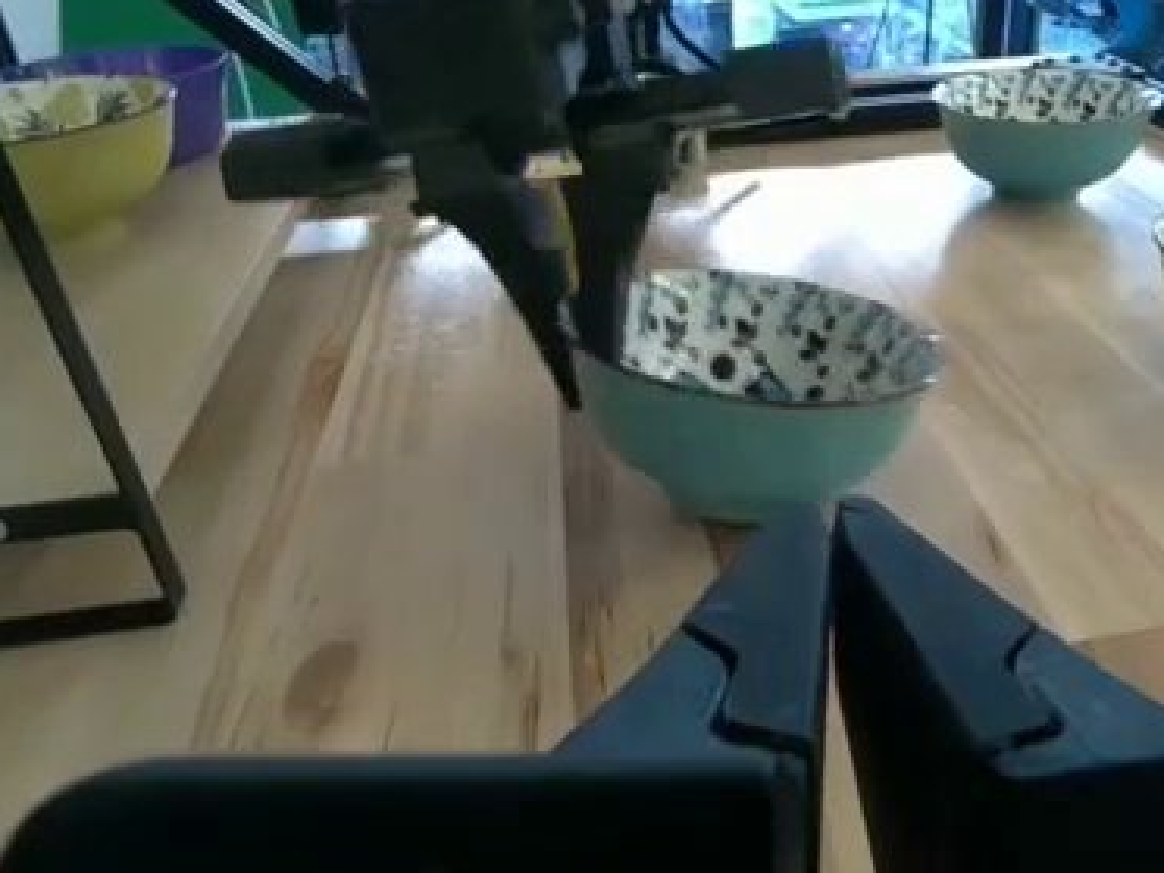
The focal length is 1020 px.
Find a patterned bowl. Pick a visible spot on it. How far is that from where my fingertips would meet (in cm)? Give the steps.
Where the fingertips would meet: at (836, 546), depth ≈ 10.9 cm
Patterned bowl: at (1027, 148), depth ≈ 52.9 cm
Forward = object depth − fingertip depth = 52.9 − 10.9 = 42.0 cm
Right of the fingertips ≈ 14.0 cm
Down from the fingertips ≈ -13.5 cm
Distance = √(forward² + right² + down²) = √(42.0² + 14.0² + (-13.5)²) = 46.3 cm
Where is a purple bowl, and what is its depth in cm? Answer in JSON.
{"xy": [201, 107], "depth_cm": 52.4}
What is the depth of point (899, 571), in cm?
8.5
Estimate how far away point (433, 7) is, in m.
0.227
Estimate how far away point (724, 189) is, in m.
0.602
